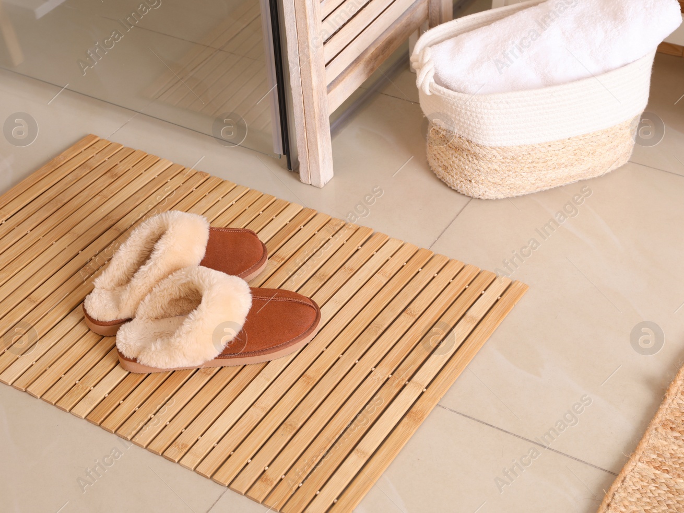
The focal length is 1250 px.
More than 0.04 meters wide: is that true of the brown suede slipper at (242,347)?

Yes.

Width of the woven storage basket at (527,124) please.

Around 0.27 meters.

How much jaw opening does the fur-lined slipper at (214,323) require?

Around 0.11 meters.

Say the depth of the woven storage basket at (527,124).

Around 1.58 meters.

